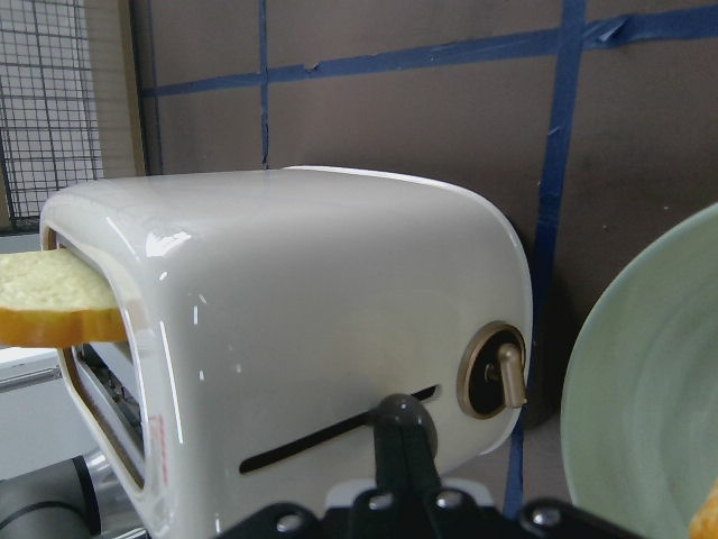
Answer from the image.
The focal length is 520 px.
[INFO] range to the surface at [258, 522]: 10.4 centimeters.
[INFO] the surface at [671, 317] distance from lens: 17.5 centimeters.
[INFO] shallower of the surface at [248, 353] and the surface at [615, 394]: The surface at [248, 353].
